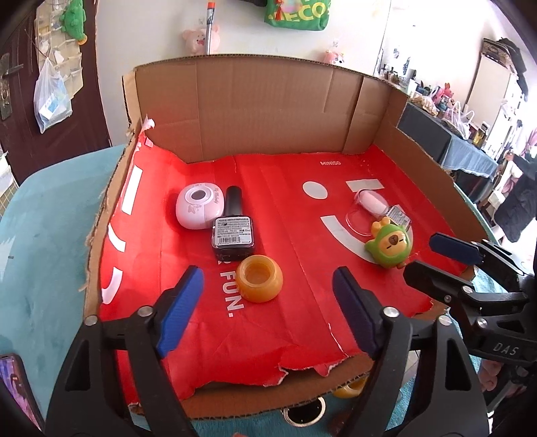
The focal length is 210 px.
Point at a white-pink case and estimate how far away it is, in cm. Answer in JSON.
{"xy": [199, 205], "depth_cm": 17.5}
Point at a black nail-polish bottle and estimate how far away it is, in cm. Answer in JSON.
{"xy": [232, 228], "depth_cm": 16.7}
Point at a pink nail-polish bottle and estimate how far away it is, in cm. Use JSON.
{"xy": [375, 203], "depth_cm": 22.1}
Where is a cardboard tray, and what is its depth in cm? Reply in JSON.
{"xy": [255, 110], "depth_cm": 22.8}
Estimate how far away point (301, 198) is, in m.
0.230
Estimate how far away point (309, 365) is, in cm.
10.2
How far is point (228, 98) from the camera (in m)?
0.208
